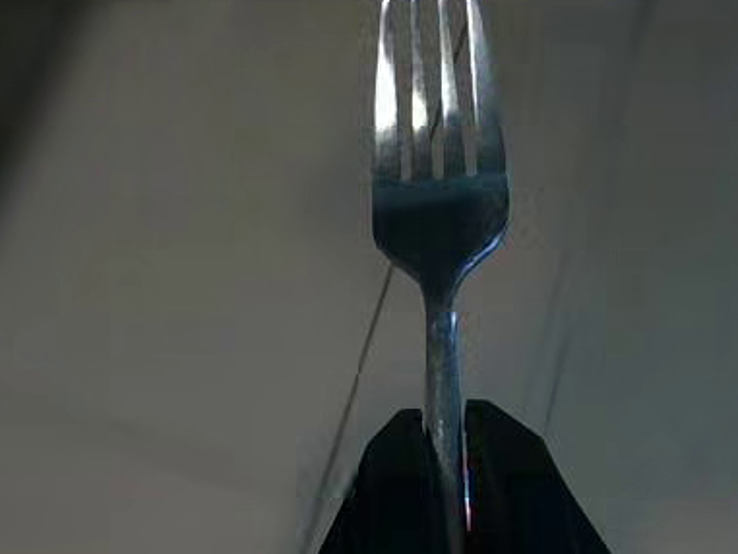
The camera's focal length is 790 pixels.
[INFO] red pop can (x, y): Not found.
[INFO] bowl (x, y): Not in frame.
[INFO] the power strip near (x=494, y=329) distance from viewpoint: Not in view.
[INFO] depth of the fork near (x=440, y=221): 12.8cm.
